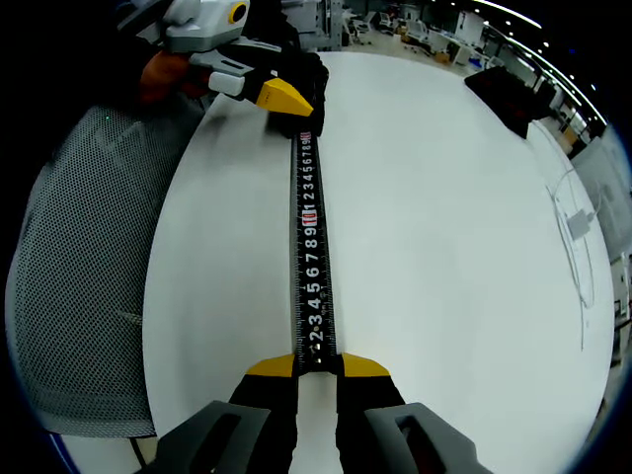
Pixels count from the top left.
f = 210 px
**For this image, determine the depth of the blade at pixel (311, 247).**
12.8 centimetres

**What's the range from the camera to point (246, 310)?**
13.8 centimetres

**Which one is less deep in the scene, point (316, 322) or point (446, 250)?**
point (316, 322)

